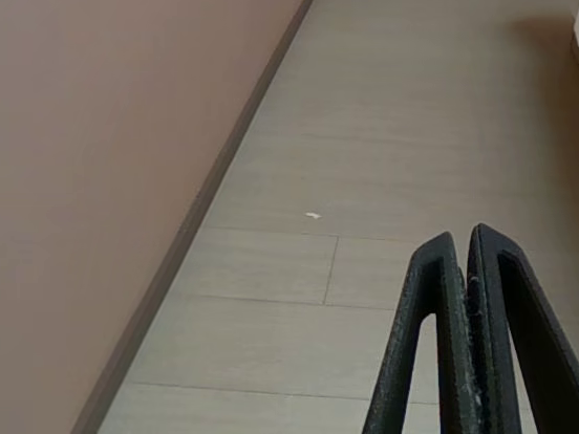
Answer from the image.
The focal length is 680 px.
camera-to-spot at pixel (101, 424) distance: 0.95 m
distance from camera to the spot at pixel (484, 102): 1.73 m
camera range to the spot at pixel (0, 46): 0.73 m
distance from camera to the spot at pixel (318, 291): 1.16 m
